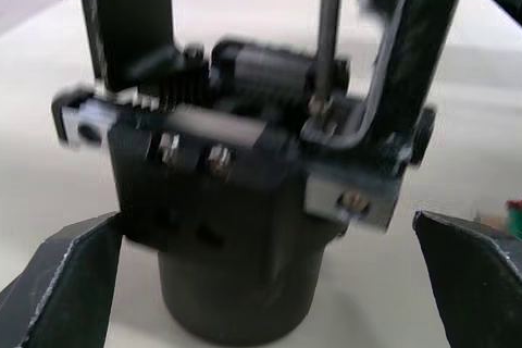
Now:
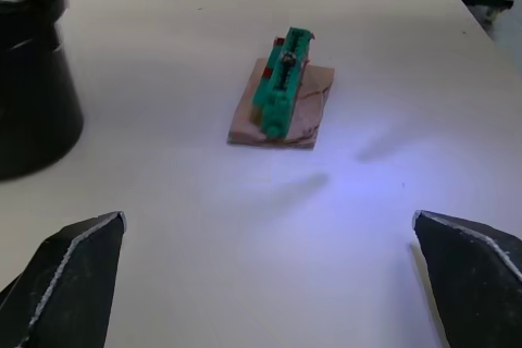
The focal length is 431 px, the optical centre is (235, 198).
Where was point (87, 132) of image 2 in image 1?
[323, 287]
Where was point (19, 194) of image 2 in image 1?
out of view
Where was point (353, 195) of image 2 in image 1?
out of view
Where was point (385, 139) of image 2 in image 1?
out of view
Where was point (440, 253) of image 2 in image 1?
on the gripper
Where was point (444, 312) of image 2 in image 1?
on the gripper
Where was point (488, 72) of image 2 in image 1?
out of view
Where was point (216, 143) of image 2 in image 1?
hidden
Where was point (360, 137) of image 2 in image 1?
out of view
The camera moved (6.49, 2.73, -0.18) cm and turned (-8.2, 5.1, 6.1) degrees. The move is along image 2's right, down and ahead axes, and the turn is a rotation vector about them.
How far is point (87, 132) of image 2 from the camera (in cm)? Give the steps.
Match in image 1: (323, 287)
Lens distortion: small
Without the rotation = (323, 287) rotated by (8.2, -5.1, -6.1) degrees = (288, 216)
Parallax in x = 288 - 87 = 201 px
Pixels from centre = 288 - 235 = 53 px
Depth = (focal length * move right - pixels from centre * move ahead) / parallax = (431 * 6.49 - 53 * (-0.18)) / 201 = (2797.19 - (-9.54)) / 201 = 2806.73 / 201 = 14.0 cm
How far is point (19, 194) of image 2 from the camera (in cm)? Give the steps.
Match in image 1: out of view, so can't triangulate
Depth by eye ≈ 12.0 cm
